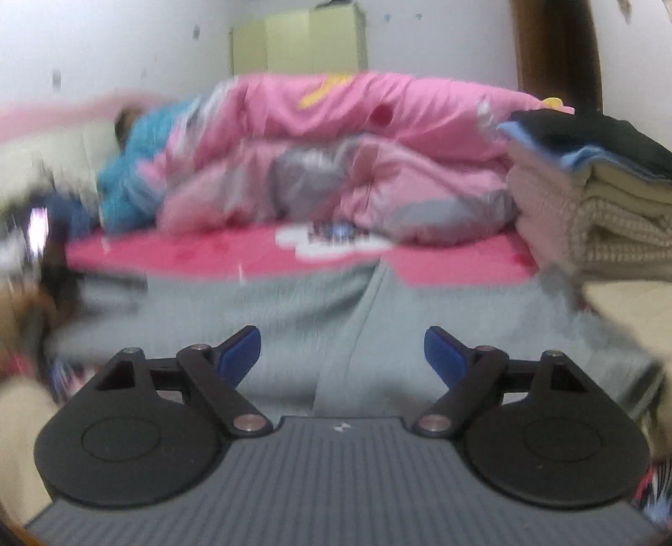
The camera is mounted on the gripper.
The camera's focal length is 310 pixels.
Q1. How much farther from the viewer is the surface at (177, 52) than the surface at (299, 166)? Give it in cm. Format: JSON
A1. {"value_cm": 103.8}

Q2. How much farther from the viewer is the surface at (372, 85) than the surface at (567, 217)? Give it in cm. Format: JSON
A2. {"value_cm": 29.6}

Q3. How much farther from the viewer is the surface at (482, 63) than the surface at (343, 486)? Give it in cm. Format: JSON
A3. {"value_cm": 190.6}

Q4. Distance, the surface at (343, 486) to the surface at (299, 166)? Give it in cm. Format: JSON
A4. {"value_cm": 60.6}

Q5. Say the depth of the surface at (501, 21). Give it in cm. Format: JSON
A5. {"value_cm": 175.2}

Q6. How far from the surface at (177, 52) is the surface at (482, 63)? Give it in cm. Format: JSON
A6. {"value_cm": 232.6}

